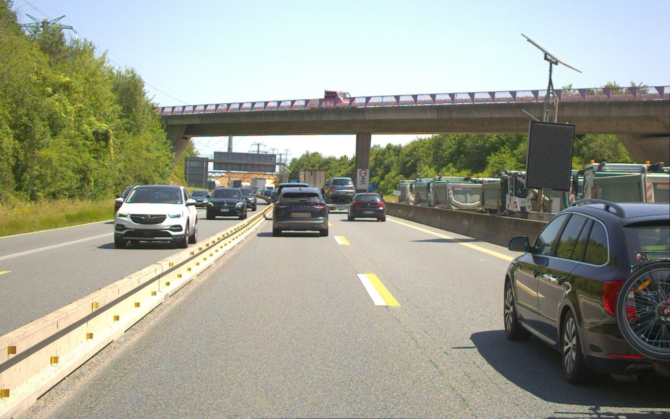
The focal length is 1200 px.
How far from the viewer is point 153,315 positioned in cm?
1374

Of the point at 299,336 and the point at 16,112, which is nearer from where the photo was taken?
the point at 299,336

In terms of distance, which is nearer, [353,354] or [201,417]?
[201,417]

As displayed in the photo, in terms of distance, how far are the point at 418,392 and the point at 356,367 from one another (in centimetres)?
136

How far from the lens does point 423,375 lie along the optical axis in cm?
992

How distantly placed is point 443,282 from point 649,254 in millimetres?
12458

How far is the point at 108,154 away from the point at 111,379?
6448 centimetres

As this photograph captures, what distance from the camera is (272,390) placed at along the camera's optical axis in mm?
9077

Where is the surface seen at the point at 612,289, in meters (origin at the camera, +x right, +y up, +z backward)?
(1.83, -0.55, -7.82)

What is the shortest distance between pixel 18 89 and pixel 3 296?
4126cm

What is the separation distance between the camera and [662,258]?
306 inches

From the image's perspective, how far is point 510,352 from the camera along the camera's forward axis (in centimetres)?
1146

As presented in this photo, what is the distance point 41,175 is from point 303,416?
170ft

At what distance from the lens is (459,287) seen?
750 inches

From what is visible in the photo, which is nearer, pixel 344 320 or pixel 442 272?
pixel 344 320

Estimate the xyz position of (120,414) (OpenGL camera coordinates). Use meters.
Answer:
(-1.43, -1.40, -8.02)

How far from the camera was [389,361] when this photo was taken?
1072 cm

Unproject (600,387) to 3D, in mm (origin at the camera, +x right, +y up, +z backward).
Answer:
(1960, -1325, -8749)

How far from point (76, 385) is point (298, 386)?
5.63 feet

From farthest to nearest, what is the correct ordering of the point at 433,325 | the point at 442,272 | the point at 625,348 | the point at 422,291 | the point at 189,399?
1. the point at 442,272
2. the point at 422,291
3. the point at 433,325
4. the point at 189,399
5. the point at 625,348

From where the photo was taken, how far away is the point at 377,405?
27.7ft

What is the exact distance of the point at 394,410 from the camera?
27.2ft

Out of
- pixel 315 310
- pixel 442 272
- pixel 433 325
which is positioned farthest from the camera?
pixel 442 272
